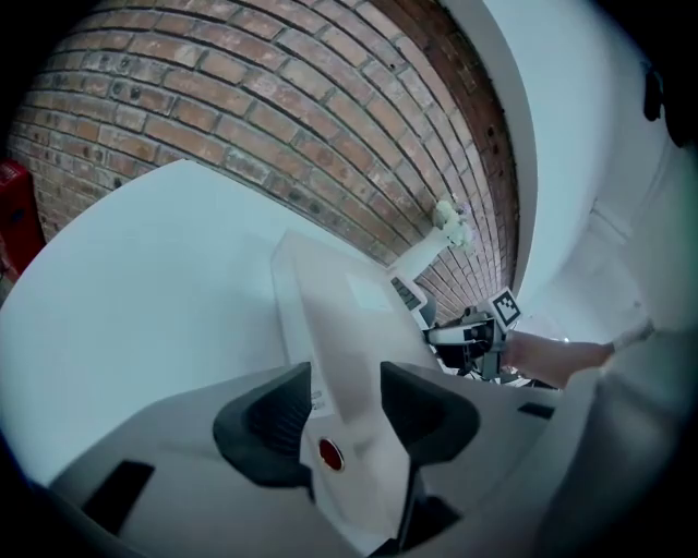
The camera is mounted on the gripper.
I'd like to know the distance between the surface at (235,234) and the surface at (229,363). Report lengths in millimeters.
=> ~192 millimeters
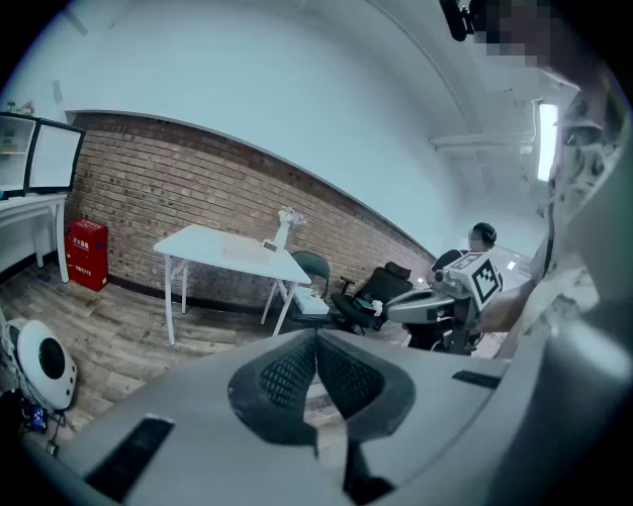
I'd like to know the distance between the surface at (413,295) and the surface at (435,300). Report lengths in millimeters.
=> ~48 millimeters
